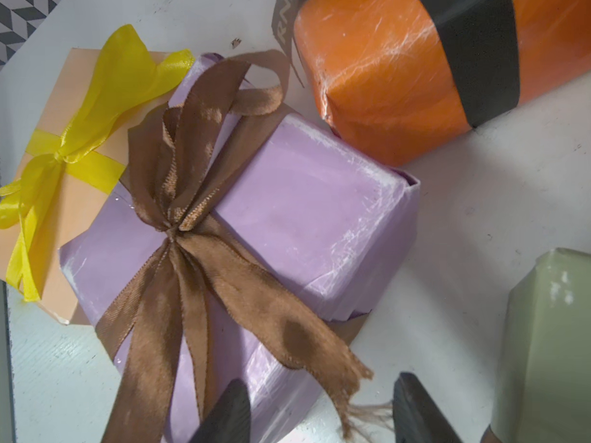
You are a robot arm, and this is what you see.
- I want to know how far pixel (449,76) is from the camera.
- 14.0 cm
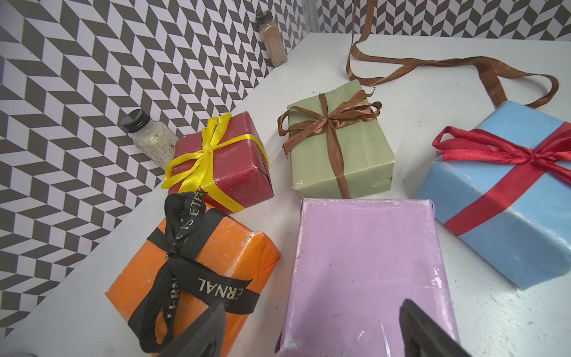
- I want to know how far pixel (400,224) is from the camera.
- 18.6 cm
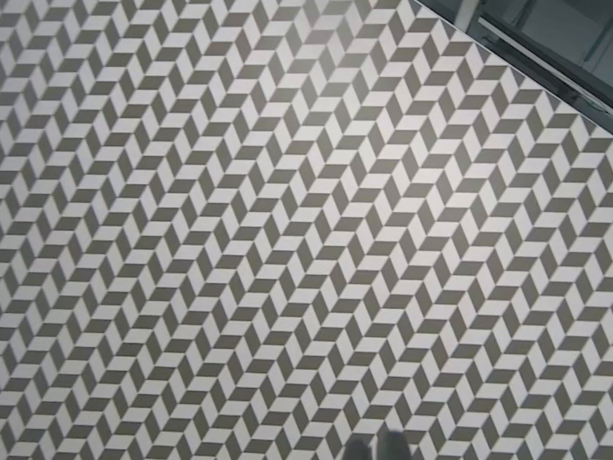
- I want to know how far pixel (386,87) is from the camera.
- 56.0 cm
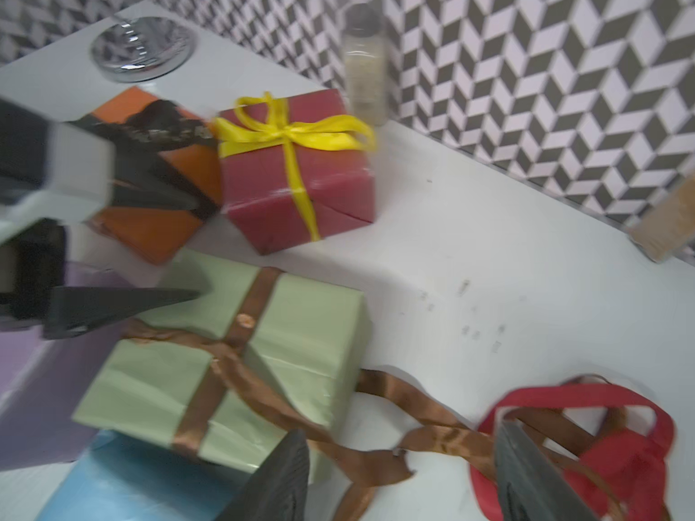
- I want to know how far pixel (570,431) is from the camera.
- 24.2 cm
